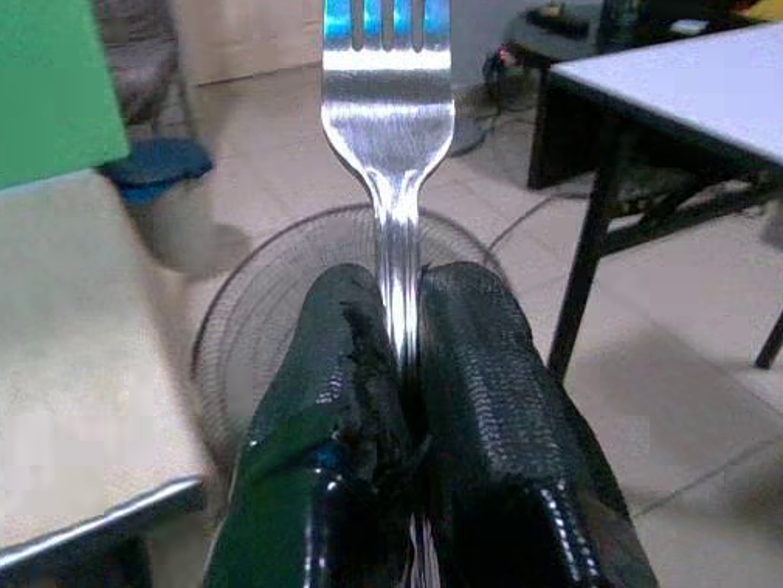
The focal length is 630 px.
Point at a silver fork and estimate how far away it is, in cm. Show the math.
Location: (388, 109)
Edge pixels: (326, 131), (453, 131)
Size in the image = 453 − 326 = 127 px
Physical size ≈ 2.4 cm
Depth = focal length × physical size ÷ size in the image = 630 × 2.4 ÷ 127 = 11.9 cm
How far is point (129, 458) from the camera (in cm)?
30.4
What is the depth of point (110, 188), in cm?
52.3
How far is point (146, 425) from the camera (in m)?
0.32
